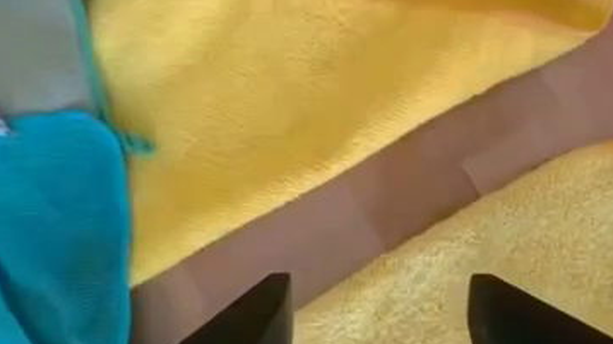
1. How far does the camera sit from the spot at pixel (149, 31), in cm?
Around 27.4 cm.
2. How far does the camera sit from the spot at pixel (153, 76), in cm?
Around 27.6 cm.
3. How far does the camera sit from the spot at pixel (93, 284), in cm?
Around 28.4 cm.
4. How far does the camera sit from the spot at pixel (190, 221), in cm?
Around 27.2 cm.
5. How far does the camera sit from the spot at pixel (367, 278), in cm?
Around 24.7 cm.
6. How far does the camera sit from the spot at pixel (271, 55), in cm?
Around 25.5 cm.
